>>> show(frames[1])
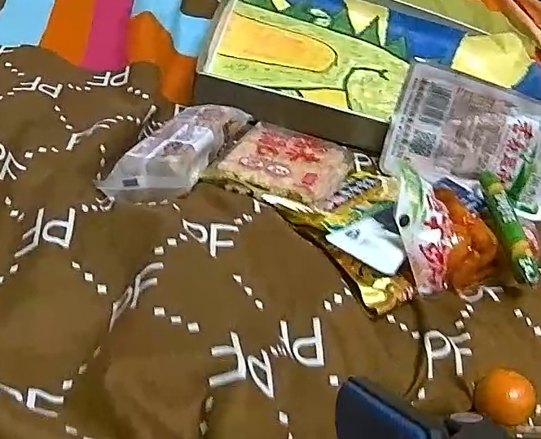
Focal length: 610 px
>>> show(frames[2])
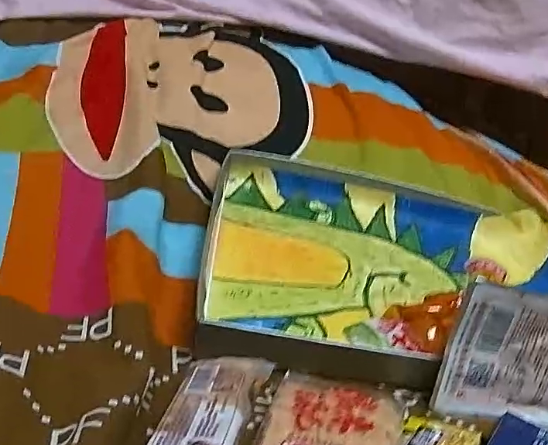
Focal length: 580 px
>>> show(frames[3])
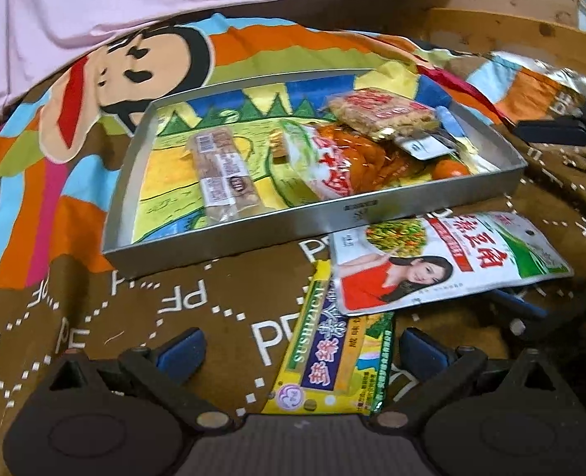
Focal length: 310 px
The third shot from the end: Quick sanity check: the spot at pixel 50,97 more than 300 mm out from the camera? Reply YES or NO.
YES
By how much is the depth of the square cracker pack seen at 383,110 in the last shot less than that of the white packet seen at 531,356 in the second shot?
103 mm
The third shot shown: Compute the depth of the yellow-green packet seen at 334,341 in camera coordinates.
roughly 139 mm
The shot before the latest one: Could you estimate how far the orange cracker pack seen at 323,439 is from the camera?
roughly 277 mm
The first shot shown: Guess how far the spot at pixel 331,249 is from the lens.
roughly 352 mm
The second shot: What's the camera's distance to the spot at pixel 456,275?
roughly 522 mm
